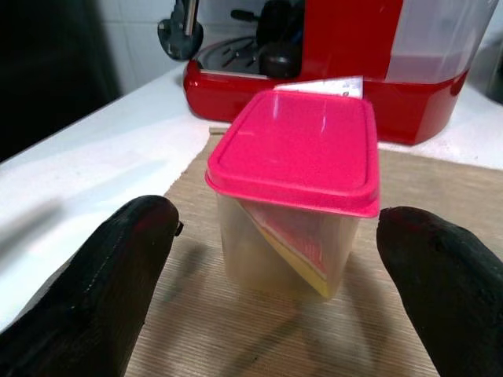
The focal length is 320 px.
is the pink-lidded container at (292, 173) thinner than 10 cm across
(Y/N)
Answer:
Y
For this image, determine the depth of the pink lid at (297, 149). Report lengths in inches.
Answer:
5.0 in
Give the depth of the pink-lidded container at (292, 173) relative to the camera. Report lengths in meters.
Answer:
0.113 m
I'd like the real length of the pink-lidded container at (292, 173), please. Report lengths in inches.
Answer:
4.2 in
